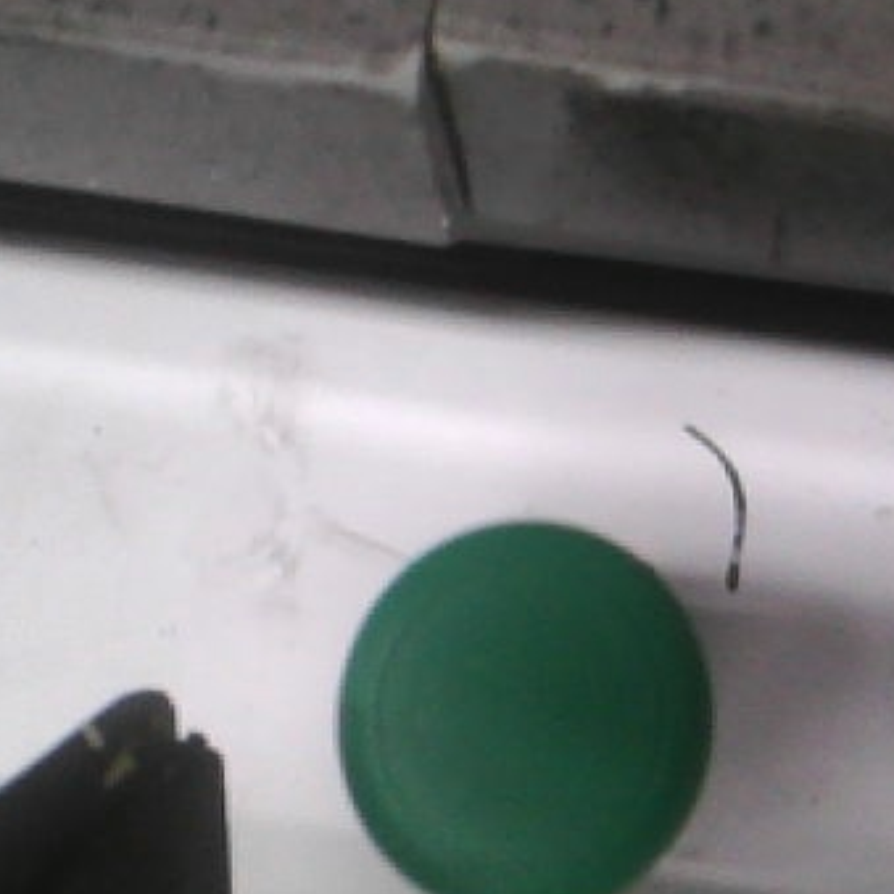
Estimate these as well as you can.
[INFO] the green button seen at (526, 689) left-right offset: Left: 11 millimeters.
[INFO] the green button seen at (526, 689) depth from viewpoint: 132 millimeters.
